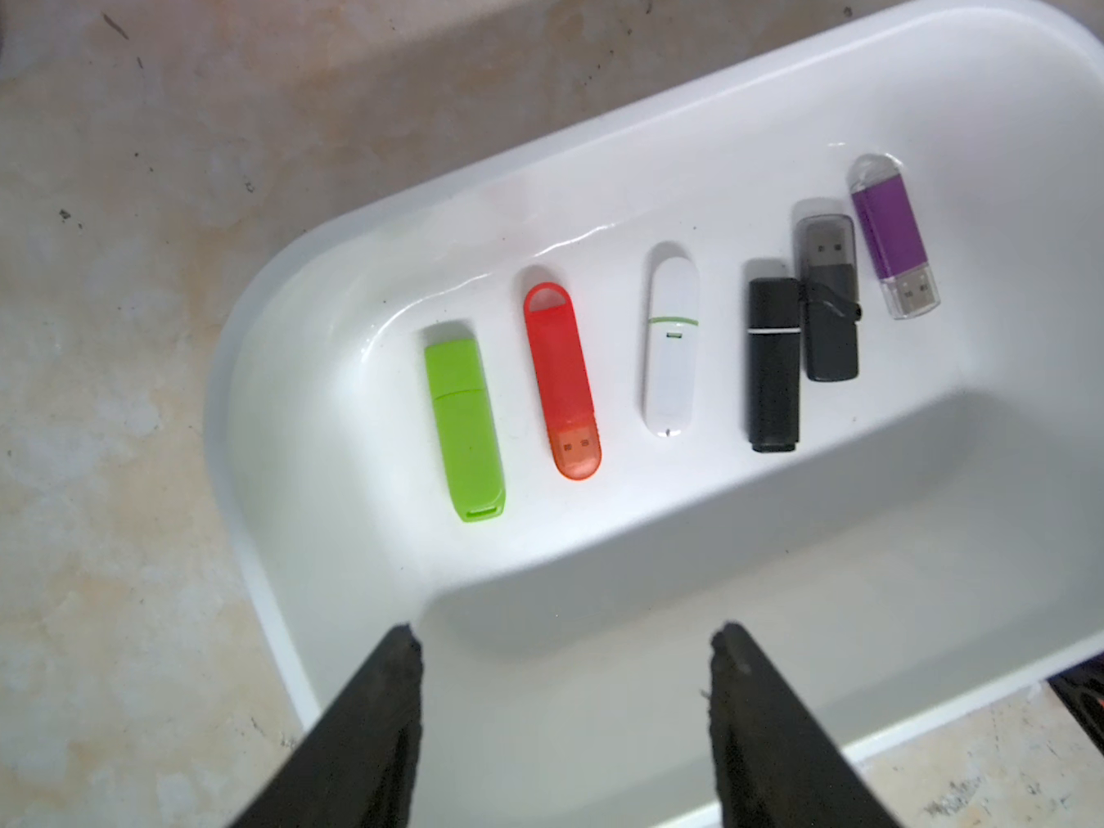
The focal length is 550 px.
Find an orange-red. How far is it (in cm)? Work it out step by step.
Pixel: (562, 378)
Opposite edges: (543, 282), (582, 479)
Size in the image = √((582 - 543)² + (479 - 282)²) = 201 px
Actual size ≈ 6.5 cm
Distance from the camera = focal length × actual size / size in the image = 550 × 6.5 / 201 = 17.8 cm
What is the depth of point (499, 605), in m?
0.197
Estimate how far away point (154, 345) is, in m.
0.190
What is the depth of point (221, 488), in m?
0.130
